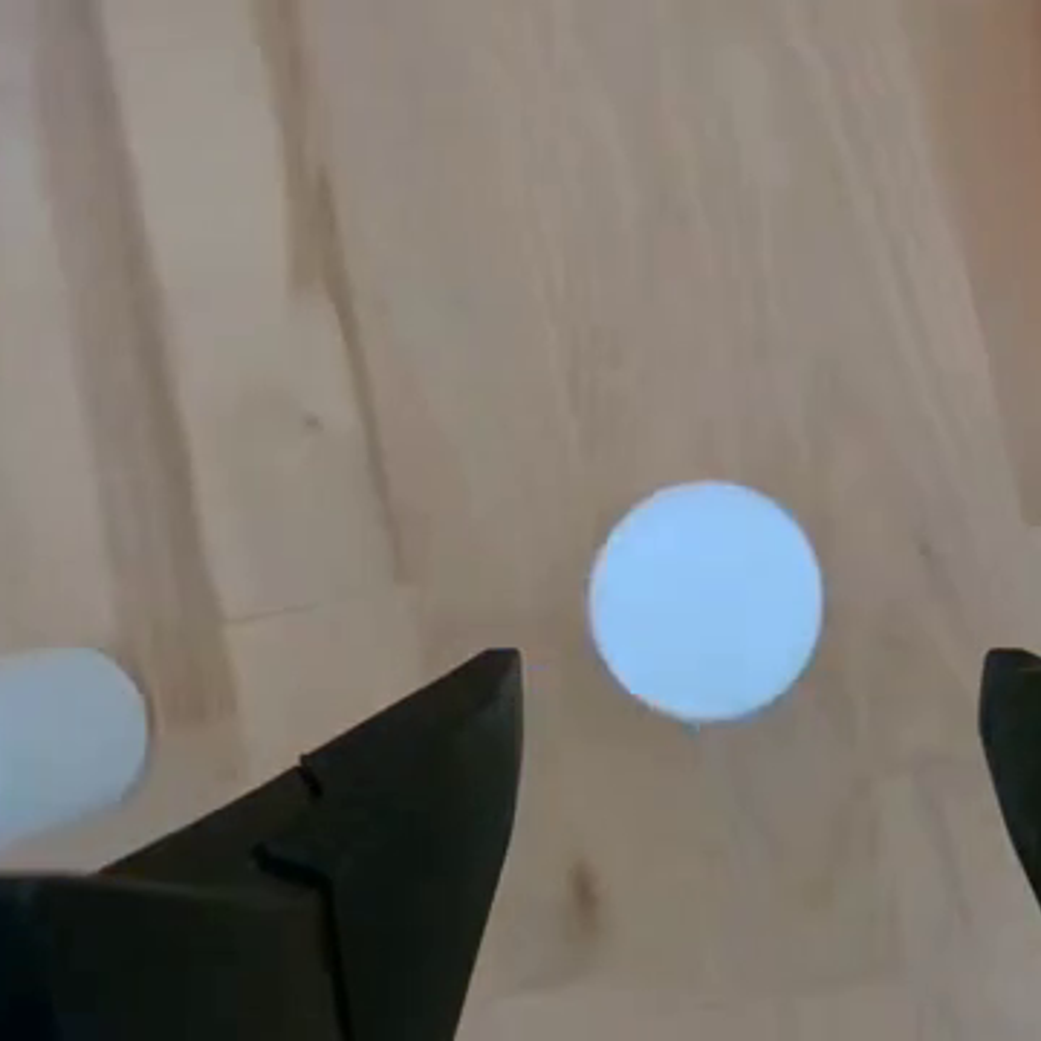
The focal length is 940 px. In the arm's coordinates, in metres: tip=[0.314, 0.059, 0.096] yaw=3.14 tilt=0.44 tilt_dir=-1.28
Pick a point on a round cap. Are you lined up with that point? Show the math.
Round cap: pixel (707, 568)
Going straight down, the gripper lands at: (750, 657)
Offset right in the picture ≈ -0.007 m
Offset up in the picture ≈ 0.014 m
Picture right, in the arm's axes = (cos(yaw), sin(yaw)) = (cos(3.14), sin(3.14)) = (-1.000, 0.002)
Picture up, in the arm's axes = (-sin(yaw), cos(yaw)) = (-0.002, -1.000)
Move = offset right * picture right + offset up * picture up = -0.007 * (-1.000, 0.002) + 0.014 * (-0.002, -1.000) = (0.007, -0.014) m
New position = tip + move = (0.314, 0.059) + (0.007, -0.014) = (0.321, 0.045) m
Distance to move = sqrt(0.007^2 + (-0.014)^2) = 0.016 m
Lined up (within 0.02 m)? 0.016 < 0.02, so yes
